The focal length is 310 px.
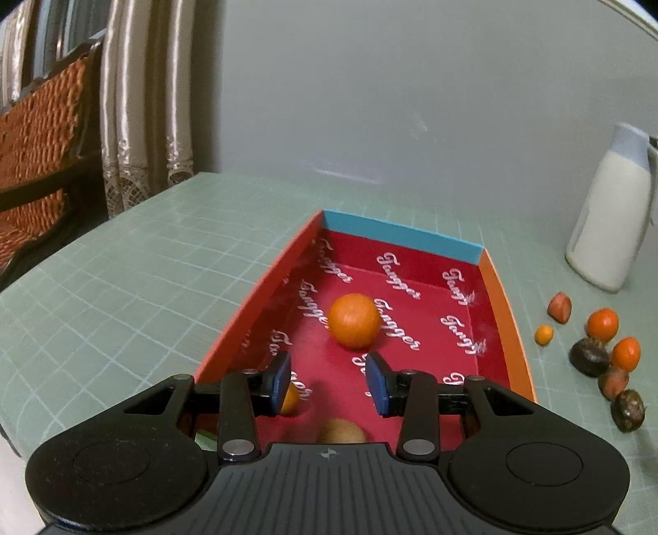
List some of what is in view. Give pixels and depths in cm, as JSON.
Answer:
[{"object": "red box", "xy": [510, 329], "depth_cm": 17.9}, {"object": "grey wall", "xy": [391, 103], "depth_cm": 45.1}]

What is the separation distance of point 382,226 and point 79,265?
0.34 metres

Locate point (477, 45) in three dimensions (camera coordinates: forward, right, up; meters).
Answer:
(0.344, 0.244, 0.389)

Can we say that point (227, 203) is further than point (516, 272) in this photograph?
Yes

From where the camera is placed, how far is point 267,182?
53.5 centimetres

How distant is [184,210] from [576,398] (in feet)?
1.70

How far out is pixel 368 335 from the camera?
8.15 inches

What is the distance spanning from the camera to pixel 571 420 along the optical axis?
17.1 cm

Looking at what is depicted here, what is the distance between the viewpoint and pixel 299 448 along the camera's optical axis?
61 millimetres

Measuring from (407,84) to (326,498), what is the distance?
54.7 centimetres

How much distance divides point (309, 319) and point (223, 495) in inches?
7.89

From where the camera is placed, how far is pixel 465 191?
1.588 feet

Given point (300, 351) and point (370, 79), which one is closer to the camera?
point (300, 351)

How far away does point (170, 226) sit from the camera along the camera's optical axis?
36.2cm

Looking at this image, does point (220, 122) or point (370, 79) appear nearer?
point (370, 79)

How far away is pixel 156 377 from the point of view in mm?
180

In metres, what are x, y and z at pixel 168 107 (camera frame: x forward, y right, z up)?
(0.488, -0.323, 0.359)

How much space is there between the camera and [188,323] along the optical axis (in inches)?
8.91
